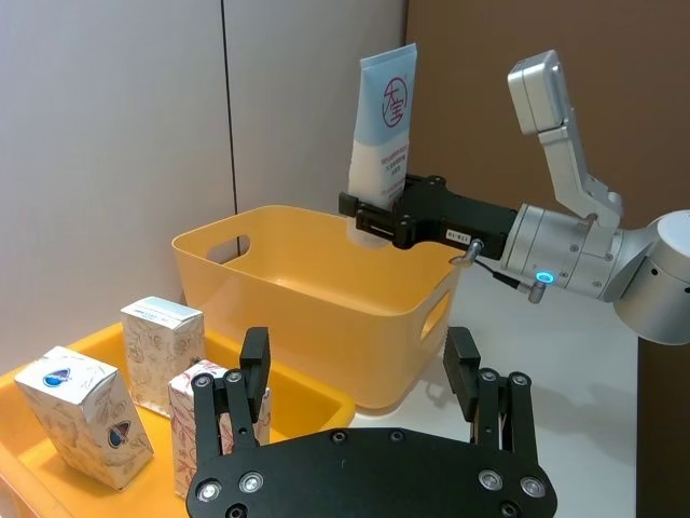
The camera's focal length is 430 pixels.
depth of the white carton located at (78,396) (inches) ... 11
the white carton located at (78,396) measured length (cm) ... 11
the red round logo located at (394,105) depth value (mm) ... 339
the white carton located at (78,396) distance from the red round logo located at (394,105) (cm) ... 31
